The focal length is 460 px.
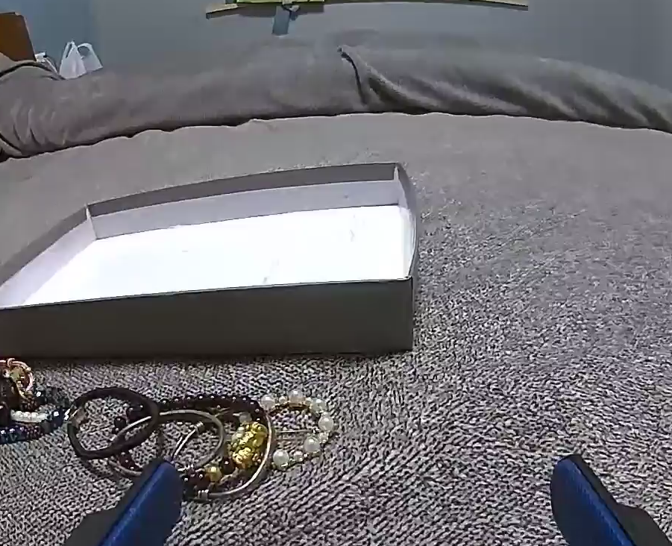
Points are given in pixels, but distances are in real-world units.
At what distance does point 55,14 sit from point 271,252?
2.300m

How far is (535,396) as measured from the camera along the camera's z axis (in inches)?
6.49

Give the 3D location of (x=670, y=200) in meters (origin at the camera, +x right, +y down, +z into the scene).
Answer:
(0.333, -0.086, 0.372)

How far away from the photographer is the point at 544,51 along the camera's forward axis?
204.2 centimetres

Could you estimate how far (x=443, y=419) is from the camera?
0.160m

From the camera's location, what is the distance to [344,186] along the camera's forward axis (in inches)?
14.22

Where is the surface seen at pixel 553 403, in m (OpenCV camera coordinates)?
(0.085, 0.049, 0.160)

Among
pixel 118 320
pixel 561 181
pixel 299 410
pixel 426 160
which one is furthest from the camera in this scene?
pixel 426 160

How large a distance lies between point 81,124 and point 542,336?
1.029 m

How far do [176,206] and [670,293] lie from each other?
1.244ft

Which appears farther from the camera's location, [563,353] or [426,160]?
[426,160]

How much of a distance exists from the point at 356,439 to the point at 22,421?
0.539 feet

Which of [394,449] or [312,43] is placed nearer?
[394,449]

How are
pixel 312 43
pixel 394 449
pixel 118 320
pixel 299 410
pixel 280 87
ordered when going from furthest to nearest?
1. pixel 312 43
2. pixel 280 87
3. pixel 118 320
4. pixel 299 410
5. pixel 394 449

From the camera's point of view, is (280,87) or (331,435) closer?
(331,435)

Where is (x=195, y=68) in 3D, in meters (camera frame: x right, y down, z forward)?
(-0.331, -0.489, 0.978)

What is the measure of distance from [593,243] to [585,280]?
59 mm

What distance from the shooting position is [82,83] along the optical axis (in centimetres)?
111.0

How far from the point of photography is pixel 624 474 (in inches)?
5.18

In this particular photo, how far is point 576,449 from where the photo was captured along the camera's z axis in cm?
14.4

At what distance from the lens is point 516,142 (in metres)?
0.554

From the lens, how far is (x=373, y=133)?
0.623 m

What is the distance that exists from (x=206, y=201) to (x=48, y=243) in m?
0.145
